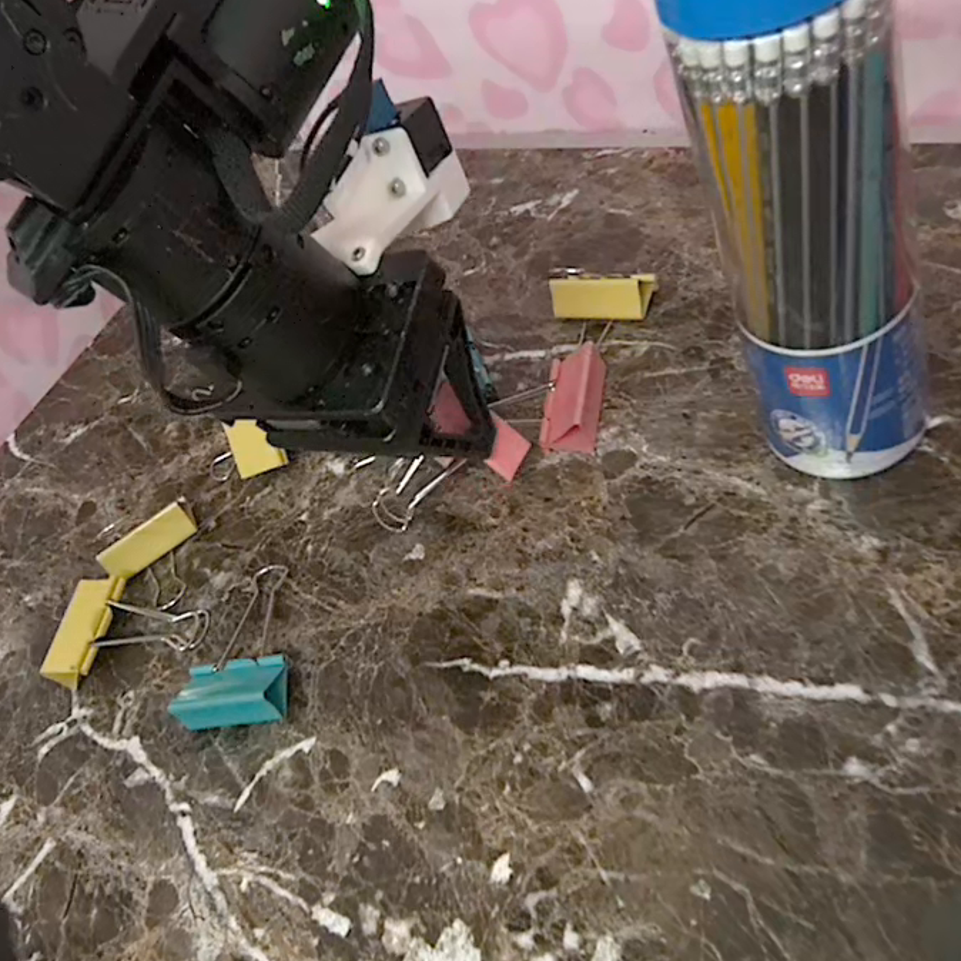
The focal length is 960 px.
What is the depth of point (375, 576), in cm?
45.6
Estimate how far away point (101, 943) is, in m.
0.387
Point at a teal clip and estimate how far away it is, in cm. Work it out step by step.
Location: (231, 693)
Endpoints: (173, 700), (287, 687)
Size in pixels = √((287 - 173)² + (700 - 687)²) = 115 px
True size ≈ 5.1 cm
Depth = focal length · true size / size in pixels = 960 · 5.1 / 115 = 42.6 cm
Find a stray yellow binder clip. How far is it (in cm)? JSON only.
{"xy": [89, 610], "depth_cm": 48.9}
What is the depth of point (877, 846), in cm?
30.1
